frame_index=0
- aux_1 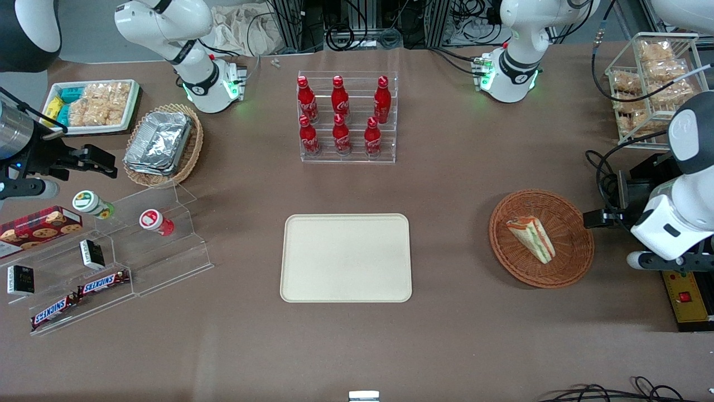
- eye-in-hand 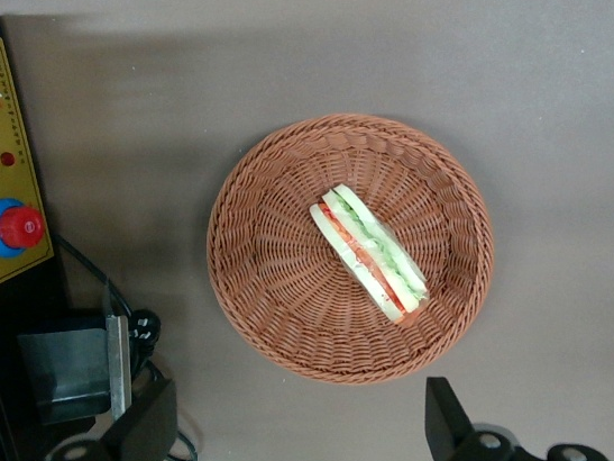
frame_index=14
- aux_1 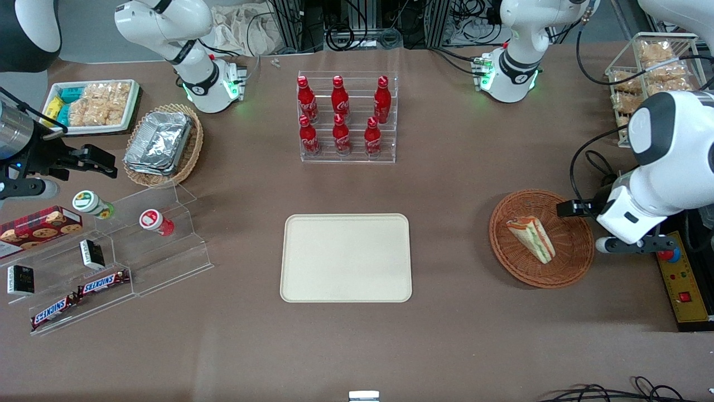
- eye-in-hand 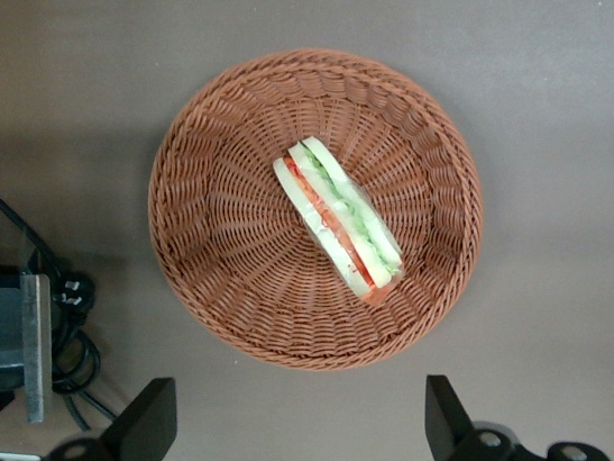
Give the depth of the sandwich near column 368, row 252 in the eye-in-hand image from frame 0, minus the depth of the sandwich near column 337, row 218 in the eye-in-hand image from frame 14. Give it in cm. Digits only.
6.2
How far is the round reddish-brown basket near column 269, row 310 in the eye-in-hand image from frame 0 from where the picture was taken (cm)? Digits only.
49.5
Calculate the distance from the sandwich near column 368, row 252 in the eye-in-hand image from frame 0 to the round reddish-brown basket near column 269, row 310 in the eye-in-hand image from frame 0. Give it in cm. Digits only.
16.0
